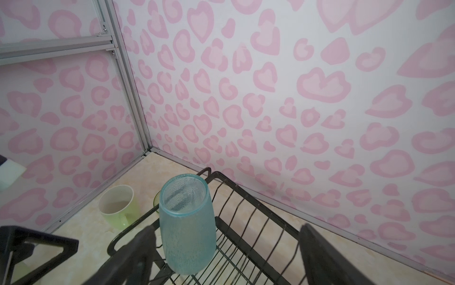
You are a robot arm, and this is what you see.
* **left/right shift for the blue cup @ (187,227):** Left 4 centimetres.
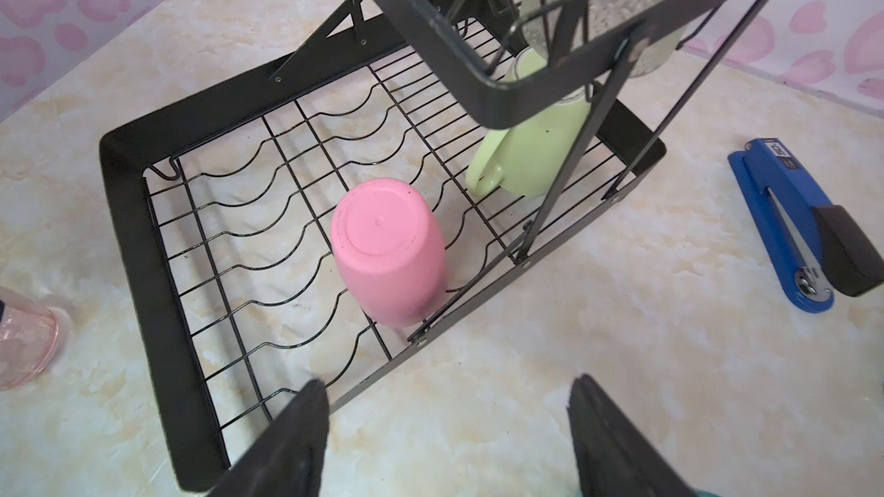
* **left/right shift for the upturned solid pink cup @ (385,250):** Left 3 centimetres.
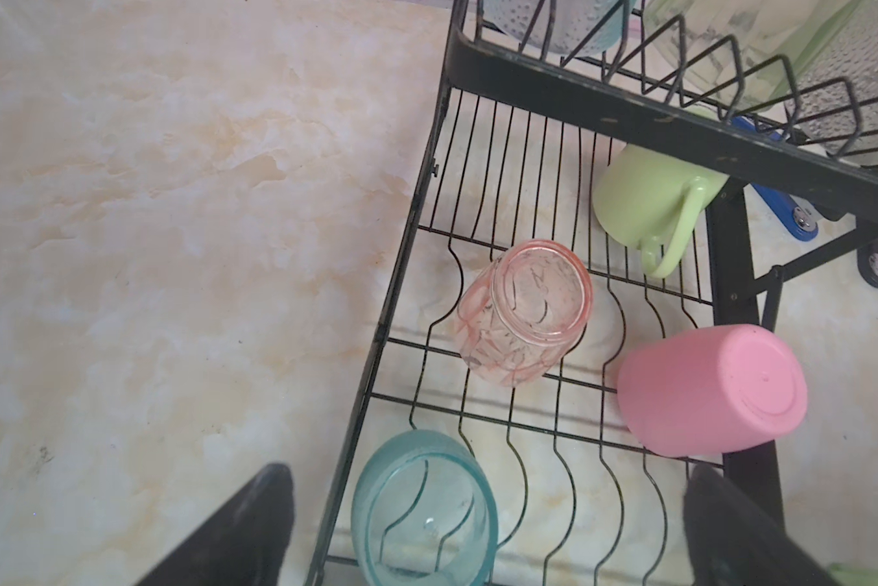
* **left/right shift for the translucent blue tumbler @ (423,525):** Left 4 centimetres.
